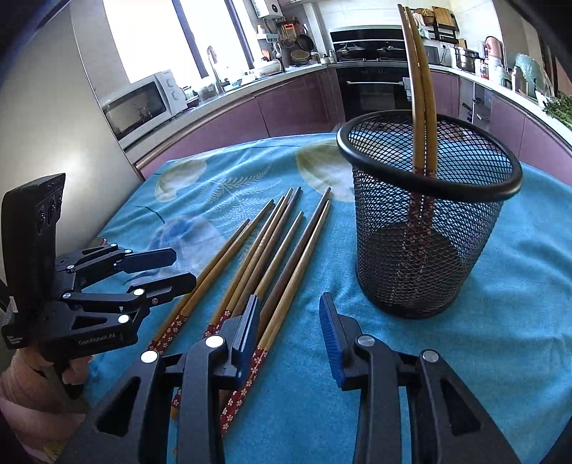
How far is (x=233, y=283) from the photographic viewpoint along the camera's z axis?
174 mm

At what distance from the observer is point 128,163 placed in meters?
0.45

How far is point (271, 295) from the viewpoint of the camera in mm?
158

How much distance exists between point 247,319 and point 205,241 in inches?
6.10

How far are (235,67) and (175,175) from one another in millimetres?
1745

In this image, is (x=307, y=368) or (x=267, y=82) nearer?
(x=307, y=368)

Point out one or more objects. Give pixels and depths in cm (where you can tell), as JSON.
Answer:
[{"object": "microwave", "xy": [139, 107], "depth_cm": 63.3}, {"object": "black mesh cup", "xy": [425, 228]}]

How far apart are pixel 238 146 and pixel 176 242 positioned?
0.708 ft

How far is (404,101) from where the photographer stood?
1.67 metres

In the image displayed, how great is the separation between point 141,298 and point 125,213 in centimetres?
35.6

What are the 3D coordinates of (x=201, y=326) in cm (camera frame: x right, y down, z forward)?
(-6.8, 6.3, 15.8)

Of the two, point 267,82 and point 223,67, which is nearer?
point 267,82

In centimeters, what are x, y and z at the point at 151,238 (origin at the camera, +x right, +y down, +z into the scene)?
(-19.5, -1.3, 27.1)

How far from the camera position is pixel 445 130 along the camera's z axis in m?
0.10

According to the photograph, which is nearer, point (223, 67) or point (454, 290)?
point (454, 290)

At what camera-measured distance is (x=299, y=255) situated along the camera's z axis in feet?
0.59

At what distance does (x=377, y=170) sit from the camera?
68 millimetres

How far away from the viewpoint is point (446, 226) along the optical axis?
6.9cm
